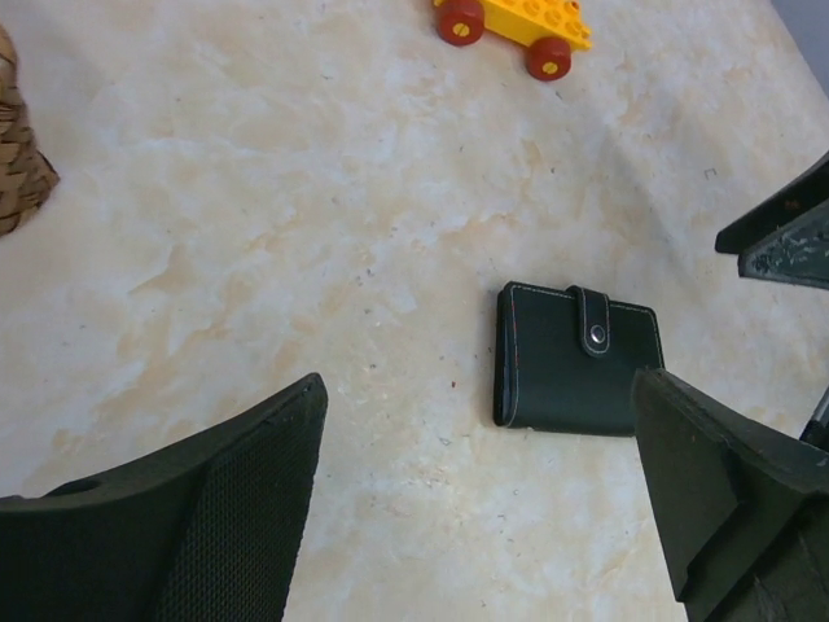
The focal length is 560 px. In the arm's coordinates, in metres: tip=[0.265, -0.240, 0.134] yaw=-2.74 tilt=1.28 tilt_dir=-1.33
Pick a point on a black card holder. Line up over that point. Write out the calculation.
Black card holder: pixel (579, 340)
Going straight down, the gripper lands at: (354, 438)
Error right in the picture ≈ 0.111 m
Error up in the picture ≈ 0.057 m
Picture right, in the arm's axes = (cos(yaw), sin(yaw)) = (cos(-2.74), sin(-2.74)) = (-0.920, -0.391)
Picture up, in the arm's axes = (-sin(yaw), cos(yaw)) = (0.391, -0.920)
Move = error right × picture right + error up × picture up = 0.111 × (-0.920, -0.391) + 0.057 × (0.391, -0.920) = (-0.080, -0.096) m
Target = tip + move = (0.265, -0.240) + (-0.080, -0.096) = (0.185, -0.336) m
Length of the move = √((-0.080)² + (-0.096)²) = 0.125 m
Lined up before moving (within 0.02 m)? 0.125 ≥ 0.02, so no
